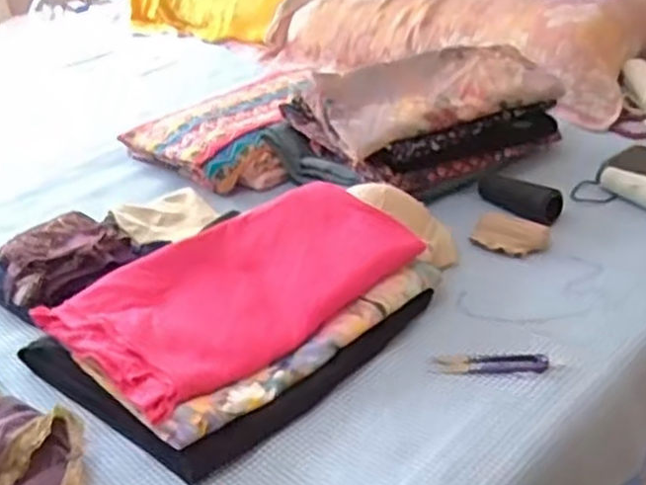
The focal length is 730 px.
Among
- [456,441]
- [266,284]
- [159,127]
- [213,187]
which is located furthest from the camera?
[159,127]

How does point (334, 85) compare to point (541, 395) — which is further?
point (334, 85)

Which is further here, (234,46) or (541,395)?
(234,46)

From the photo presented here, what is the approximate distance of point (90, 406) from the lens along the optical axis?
0.625m

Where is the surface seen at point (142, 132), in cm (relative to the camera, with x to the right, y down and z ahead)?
(-26.4, -16.1, 107.4)

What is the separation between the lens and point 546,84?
0.951 meters

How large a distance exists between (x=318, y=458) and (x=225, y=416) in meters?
0.080

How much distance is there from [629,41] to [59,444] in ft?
3.395

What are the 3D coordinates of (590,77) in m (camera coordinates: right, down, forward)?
(0.383, -0.237, 1.053)

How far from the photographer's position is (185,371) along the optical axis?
0.599 metres

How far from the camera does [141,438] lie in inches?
23.22

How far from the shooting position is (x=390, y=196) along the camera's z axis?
0.794 meters

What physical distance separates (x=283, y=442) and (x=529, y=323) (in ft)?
0.877

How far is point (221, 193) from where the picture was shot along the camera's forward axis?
965 mm

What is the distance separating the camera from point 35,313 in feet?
2.178

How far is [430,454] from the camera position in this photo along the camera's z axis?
58.1cm

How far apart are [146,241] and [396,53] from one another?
0.630 meters

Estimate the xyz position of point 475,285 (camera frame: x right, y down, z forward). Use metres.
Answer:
(0.157, 0.045, 0.753)

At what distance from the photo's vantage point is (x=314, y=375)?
628 millimetres

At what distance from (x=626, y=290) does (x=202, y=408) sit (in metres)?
0.443

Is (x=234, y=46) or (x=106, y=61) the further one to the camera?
(x=106, y=61)

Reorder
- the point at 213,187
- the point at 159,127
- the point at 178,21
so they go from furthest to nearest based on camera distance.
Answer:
the point at 178,21 → the point at 159,127 → the point at 213,187

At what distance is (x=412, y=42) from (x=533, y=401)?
78.2cm
